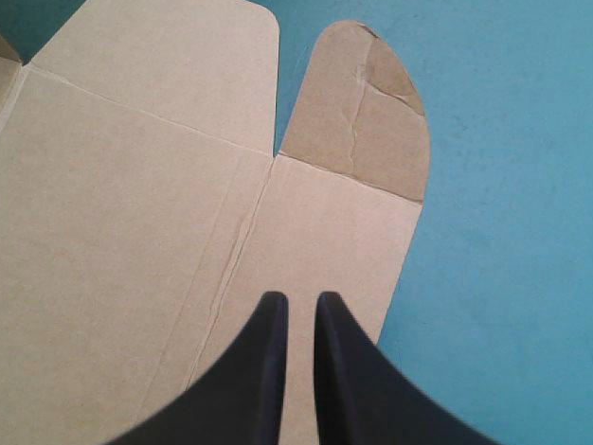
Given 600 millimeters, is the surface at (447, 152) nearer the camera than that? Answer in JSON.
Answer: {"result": true}
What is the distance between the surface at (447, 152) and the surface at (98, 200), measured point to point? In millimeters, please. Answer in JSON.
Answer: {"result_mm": 228}
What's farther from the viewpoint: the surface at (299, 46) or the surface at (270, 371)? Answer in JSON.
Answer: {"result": "surface at (299, 46)"}
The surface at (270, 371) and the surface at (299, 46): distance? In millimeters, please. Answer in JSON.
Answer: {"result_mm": 274}
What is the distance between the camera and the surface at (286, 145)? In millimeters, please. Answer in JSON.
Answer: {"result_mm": 307}
